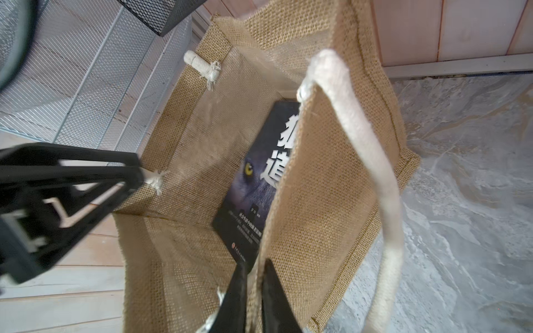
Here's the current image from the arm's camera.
(1) How long is a straight line from the fingertips to the canvas bag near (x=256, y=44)? Answer in a sentence.
Solution: The distance separating the canvas bag from the fingertips is 7 inches.
(2) How long is a straight line from the fingertips to the navy book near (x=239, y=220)? Answer in a sentence.
Solution: The distance separating the navy book from the fingertips is 6 inches.
